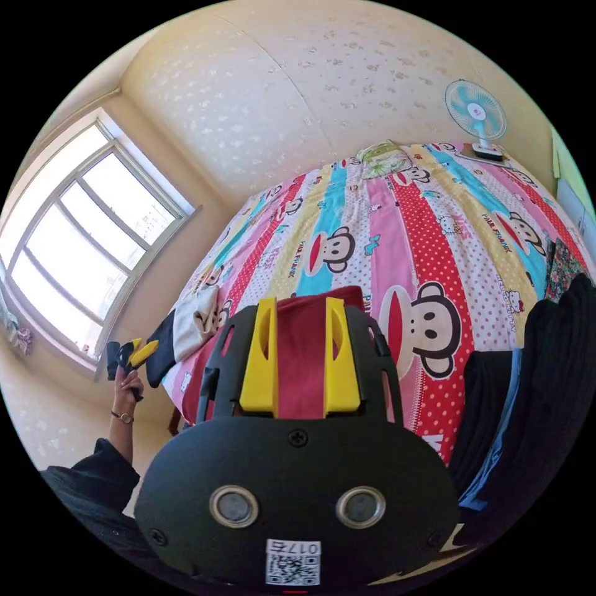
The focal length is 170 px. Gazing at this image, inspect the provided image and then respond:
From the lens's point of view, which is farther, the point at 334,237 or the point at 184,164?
the point at 184,164

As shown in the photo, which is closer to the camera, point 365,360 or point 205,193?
point 365,360

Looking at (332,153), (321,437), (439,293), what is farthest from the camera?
(332,153)

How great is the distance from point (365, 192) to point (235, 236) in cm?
69.9

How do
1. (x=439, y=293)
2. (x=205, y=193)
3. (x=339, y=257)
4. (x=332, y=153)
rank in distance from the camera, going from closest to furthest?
(x=439, y=293), (x=339, y=257), (x=332, y=153), (x=205, y=193)

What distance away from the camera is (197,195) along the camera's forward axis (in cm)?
122.5

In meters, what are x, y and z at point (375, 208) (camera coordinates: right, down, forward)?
(0.248, -0.306, 0.484)

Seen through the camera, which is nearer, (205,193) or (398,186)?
(398,186)

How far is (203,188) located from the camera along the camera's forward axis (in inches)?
49.18

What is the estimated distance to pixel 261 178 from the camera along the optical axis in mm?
1141

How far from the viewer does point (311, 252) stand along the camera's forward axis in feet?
1.644

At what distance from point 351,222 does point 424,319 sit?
0.371 meters

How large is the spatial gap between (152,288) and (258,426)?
148.6cm

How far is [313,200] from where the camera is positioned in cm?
69.7

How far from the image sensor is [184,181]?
3.596ft

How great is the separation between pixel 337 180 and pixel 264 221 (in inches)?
16.55

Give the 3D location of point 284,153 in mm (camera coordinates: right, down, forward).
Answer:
(-99, -1024, 924)

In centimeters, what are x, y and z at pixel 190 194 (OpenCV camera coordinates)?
(-94.5, -95.5, 117.0)

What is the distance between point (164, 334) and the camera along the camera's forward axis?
671 mm

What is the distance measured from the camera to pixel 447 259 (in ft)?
0.915

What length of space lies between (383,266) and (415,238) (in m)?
0.116

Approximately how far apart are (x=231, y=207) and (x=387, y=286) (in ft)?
5.421

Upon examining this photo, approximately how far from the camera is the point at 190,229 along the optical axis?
124.0 centimetres
